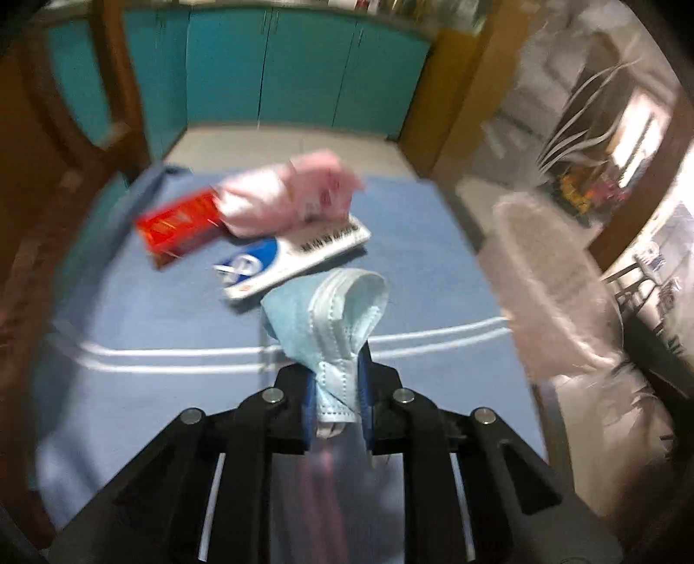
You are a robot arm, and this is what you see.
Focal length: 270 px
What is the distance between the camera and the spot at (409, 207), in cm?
31.0
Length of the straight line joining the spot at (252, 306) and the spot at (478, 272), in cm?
23.4
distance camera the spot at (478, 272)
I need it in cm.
26.5
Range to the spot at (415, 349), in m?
0.198
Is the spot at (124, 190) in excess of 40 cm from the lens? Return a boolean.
False
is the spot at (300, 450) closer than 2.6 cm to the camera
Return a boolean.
False
